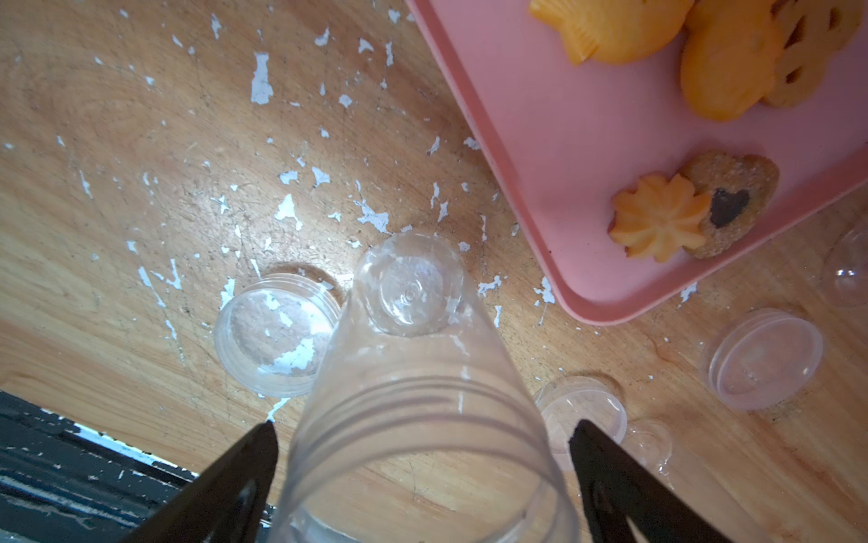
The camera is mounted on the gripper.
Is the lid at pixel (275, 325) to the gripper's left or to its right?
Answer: left
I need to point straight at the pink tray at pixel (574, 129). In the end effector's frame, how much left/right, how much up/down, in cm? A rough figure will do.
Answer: 7 centimetres right / 8 centimetres up
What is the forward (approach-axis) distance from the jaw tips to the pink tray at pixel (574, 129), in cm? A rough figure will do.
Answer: roughly 10 centimetres
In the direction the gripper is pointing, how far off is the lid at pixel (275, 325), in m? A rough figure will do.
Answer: roughly 0.08 metres
